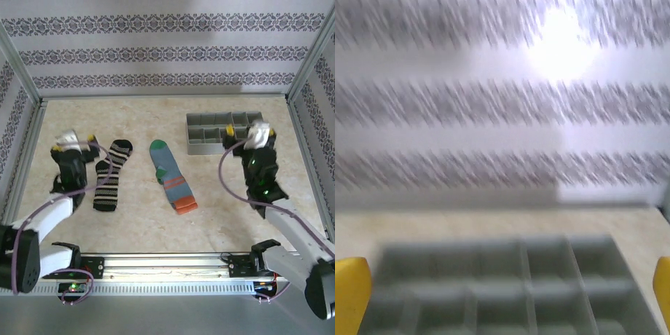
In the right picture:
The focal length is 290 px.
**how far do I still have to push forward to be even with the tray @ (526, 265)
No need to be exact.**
186 mm in the pointing direction.

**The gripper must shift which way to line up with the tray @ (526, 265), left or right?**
My answer: right.

